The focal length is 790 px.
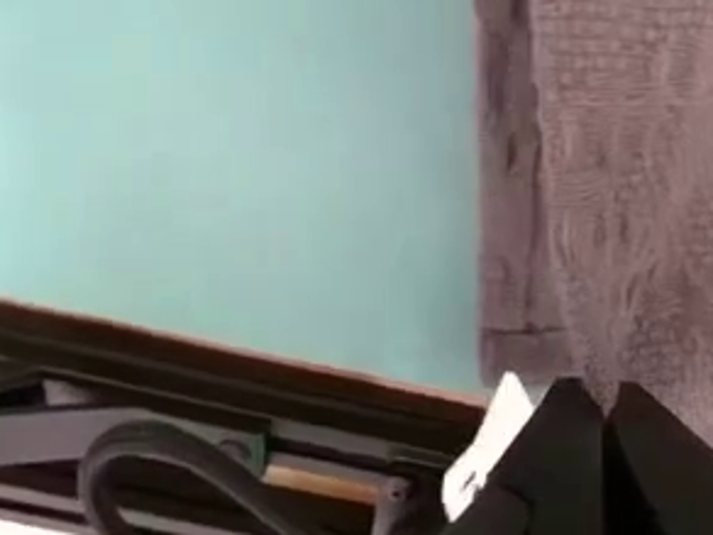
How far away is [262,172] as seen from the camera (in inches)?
7.28

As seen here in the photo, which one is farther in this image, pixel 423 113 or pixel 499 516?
pixel 423 113

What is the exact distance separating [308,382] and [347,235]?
0.044 m

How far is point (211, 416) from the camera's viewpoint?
211 mm

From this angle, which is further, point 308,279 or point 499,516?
point 308,279

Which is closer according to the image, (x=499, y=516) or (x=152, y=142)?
(x=499, y=516)

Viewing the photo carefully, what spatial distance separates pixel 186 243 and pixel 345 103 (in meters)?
0.054

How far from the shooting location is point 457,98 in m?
0.165

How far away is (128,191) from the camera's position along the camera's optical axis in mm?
194

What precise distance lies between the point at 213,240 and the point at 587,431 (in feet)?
0.424

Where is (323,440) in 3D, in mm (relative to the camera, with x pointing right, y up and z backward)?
(-8, -45, -210)

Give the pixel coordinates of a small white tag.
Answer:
[501, 426]

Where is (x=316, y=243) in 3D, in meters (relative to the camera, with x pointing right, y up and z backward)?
(-0.009, 0.006, -0.192)

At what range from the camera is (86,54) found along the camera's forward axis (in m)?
0.179

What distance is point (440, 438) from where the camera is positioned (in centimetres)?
20.3

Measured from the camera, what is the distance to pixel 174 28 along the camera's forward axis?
0.172 metres

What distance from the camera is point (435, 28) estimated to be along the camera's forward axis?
0.520 feet

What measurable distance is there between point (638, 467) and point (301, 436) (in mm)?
144
